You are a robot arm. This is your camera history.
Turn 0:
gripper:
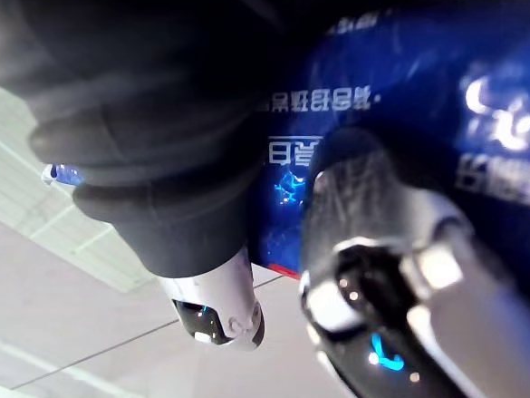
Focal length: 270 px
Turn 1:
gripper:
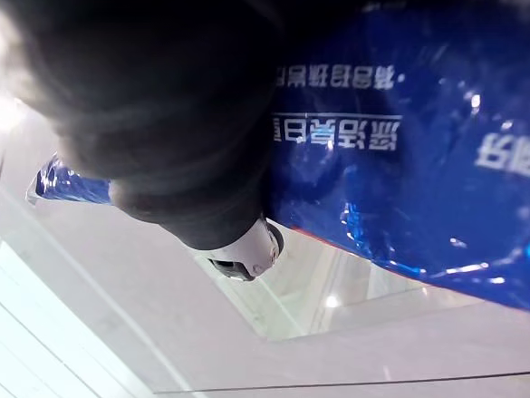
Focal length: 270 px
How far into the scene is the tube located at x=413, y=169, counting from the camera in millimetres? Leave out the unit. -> 61
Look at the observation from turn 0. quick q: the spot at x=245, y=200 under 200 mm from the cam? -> Yes.
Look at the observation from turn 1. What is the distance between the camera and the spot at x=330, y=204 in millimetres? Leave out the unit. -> 75
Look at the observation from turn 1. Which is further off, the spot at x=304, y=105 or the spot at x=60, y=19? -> spot at x=304, y=105
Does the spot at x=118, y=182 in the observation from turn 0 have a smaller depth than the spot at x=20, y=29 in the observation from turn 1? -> No.
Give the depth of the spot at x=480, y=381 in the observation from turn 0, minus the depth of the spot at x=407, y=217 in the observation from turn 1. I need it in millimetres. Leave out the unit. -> -30
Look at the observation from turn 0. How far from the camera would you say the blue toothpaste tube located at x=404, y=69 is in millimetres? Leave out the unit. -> 58
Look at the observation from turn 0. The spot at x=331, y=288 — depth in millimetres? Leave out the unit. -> 50
